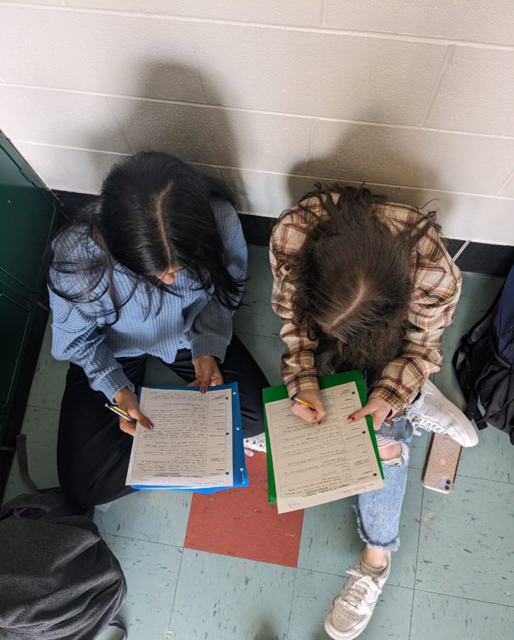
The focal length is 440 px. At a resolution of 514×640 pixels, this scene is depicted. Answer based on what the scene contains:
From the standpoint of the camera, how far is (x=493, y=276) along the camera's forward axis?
1635 millimetres

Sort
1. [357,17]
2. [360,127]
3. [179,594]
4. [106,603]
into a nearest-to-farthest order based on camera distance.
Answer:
[357,17], [360,127], [106,603], [179,594]

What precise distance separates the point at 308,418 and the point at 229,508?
1.89 ft

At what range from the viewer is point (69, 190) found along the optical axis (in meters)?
1.57

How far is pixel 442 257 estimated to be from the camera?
1.03 m

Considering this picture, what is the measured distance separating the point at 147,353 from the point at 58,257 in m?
0.45

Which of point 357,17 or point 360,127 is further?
point 360,127

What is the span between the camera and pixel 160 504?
153 cm

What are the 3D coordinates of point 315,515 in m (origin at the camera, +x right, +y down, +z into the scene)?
(0.20, 0.66, 1.49)

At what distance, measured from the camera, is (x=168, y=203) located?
87 centimetres

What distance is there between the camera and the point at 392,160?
3.70 ft

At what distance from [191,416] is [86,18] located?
0.98 meters

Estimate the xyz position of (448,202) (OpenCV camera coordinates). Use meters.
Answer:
(0.55, -0.34, 1.26)

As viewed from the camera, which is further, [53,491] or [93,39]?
[53,491]

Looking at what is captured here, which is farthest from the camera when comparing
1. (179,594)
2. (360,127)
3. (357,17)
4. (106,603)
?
(179,594)

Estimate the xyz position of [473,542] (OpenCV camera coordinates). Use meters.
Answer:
(0.70, 0.72, 1.42)

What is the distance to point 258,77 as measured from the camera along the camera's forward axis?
3.10 feet

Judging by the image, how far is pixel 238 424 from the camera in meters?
1.25

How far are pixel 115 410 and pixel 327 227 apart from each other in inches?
29.8

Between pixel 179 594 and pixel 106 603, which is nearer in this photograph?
pixel 106 603

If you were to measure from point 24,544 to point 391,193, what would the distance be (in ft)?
4.43

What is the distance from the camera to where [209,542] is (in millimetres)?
1482

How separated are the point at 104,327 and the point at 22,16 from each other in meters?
0.81
